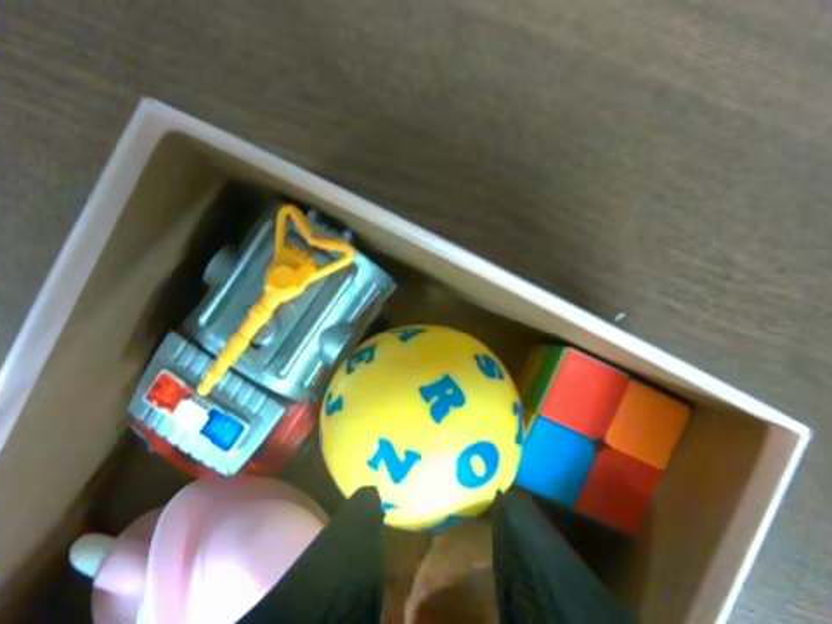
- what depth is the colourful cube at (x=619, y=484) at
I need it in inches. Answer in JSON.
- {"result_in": 7.5}
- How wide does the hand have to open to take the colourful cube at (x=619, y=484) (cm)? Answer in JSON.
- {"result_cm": 2.3}
